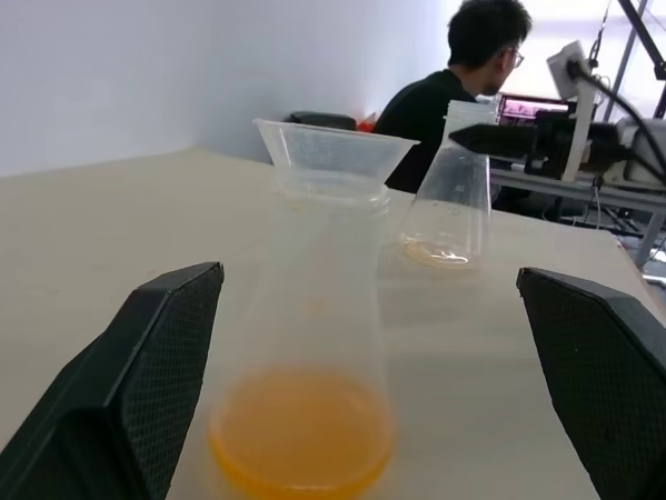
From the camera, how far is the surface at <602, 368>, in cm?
About 6.8 centimeters from the camera.
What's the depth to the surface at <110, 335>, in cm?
About 6.4 centimeters.
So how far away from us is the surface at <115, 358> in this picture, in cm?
Roughly 6.1 centimeters from the viewpoint.
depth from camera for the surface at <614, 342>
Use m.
Its depth is about 0.067 meters.
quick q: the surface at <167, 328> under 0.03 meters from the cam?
No
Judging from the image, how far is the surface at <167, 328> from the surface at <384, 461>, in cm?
They're about 17.0 centimeters apart.
